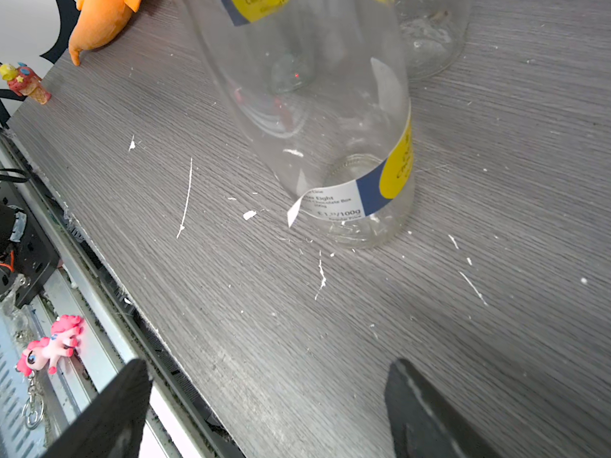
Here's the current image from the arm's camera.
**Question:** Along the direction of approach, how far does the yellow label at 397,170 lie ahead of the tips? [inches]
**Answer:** 3.1 in ahead.

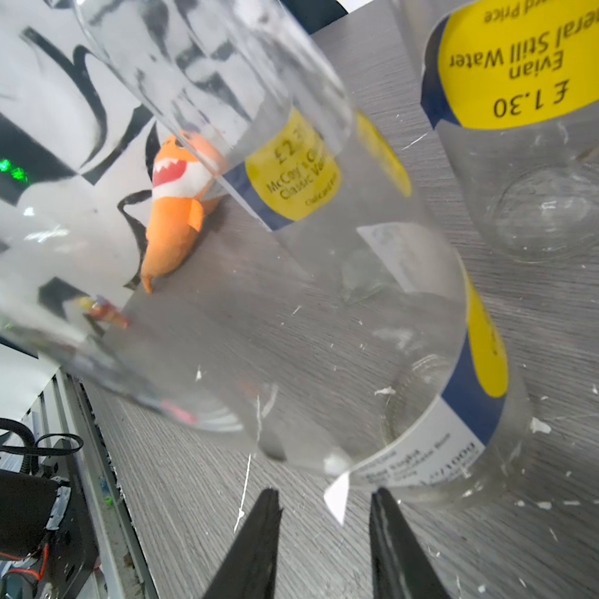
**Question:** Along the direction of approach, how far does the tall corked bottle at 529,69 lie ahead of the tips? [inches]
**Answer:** 2.1 in ahead.

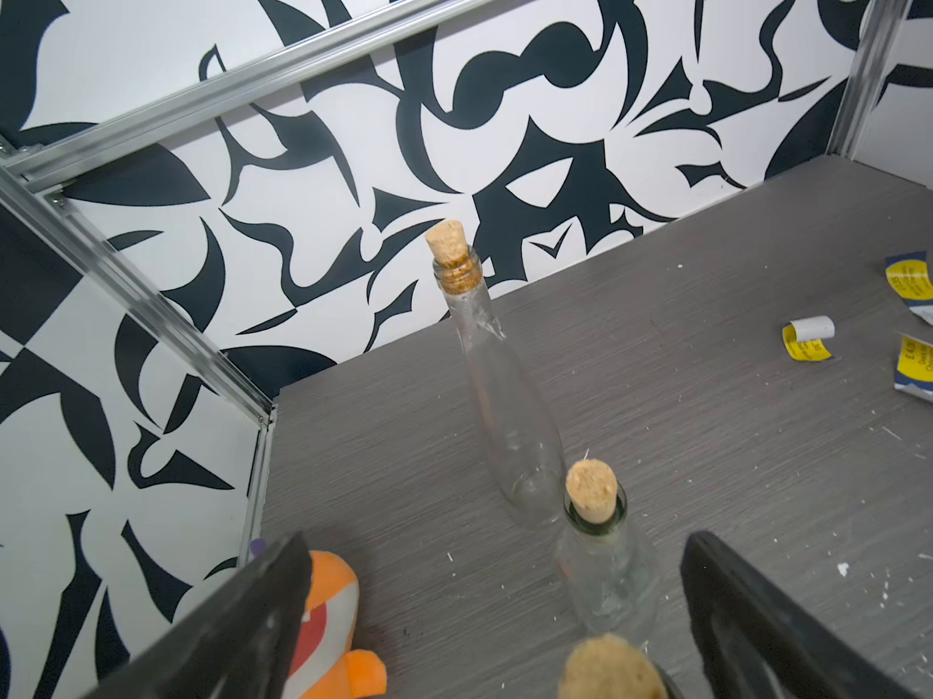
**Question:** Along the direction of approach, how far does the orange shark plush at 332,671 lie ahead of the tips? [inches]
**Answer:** 4.6 in ahead.

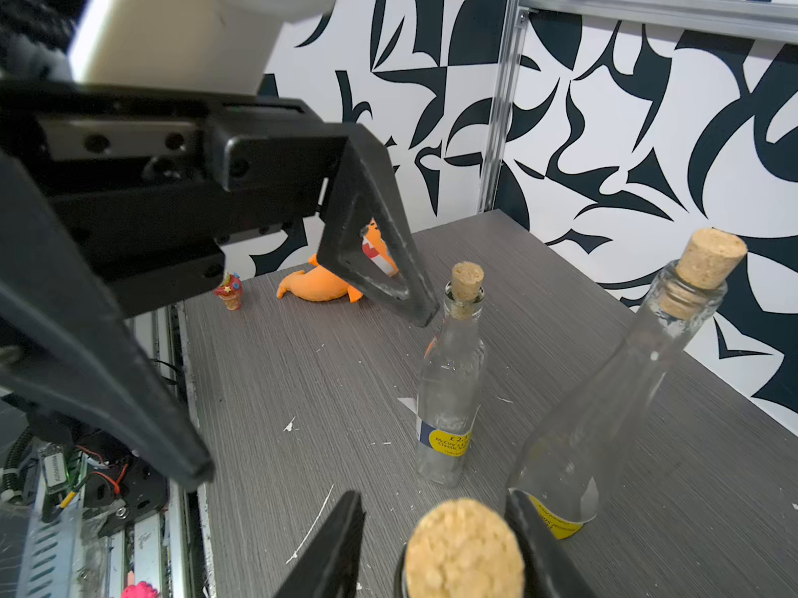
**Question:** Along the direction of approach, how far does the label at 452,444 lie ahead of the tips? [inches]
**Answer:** 6.8 in ahead.

